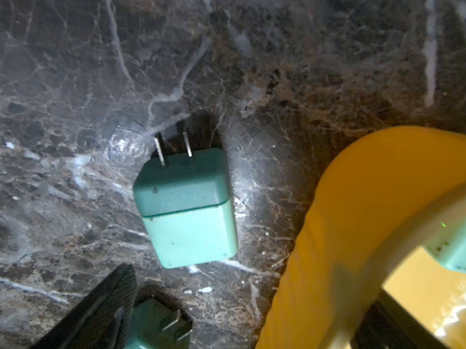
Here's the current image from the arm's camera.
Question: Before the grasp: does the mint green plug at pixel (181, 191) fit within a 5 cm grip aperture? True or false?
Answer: true

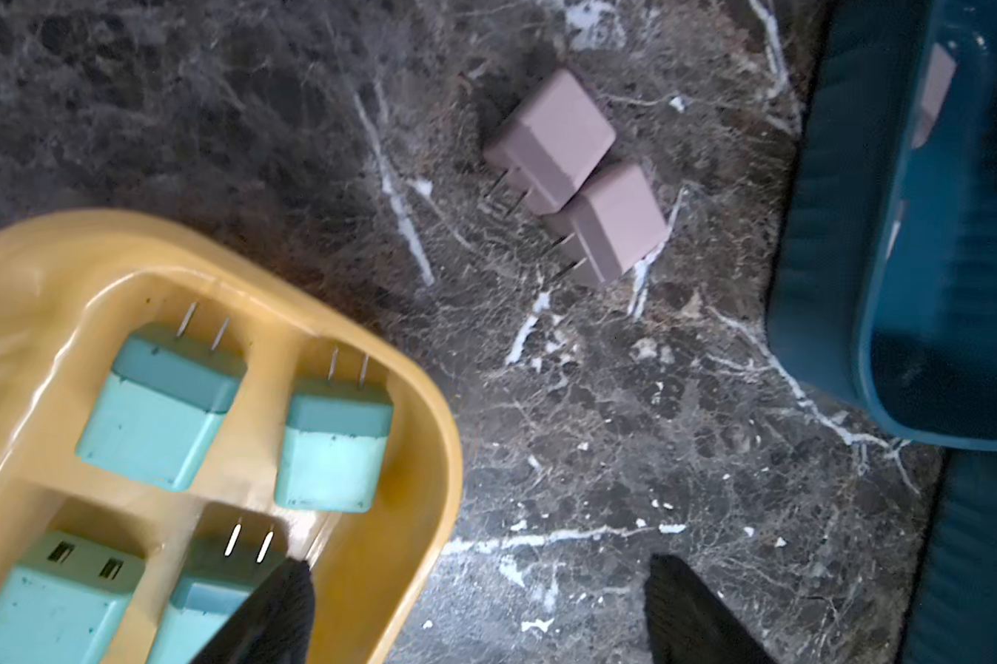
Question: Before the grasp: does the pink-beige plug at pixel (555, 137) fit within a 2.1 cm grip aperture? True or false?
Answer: false

